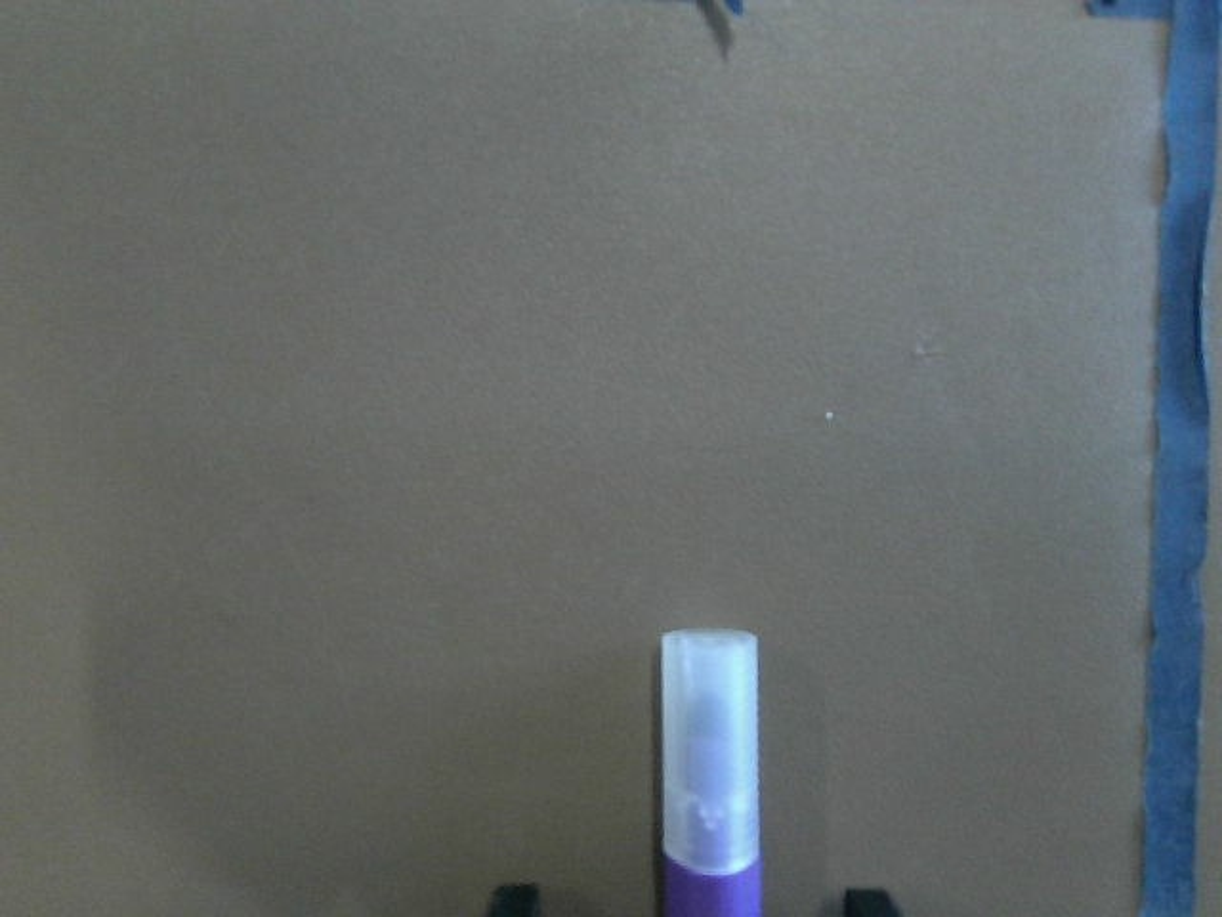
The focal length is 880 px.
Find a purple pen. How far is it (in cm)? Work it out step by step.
Location: (711, 734)
Edges: (663, 773), (757, 773)
Size in pixels = 757 - 663 = 94 px
Real size ≈ 1.5 cm
Depth = focal length · real size / size in pixels = 880 · 1.5 / 94 = 14.0 cm
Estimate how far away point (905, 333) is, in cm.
15.5
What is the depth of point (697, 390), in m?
0.154
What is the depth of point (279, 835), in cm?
15.2
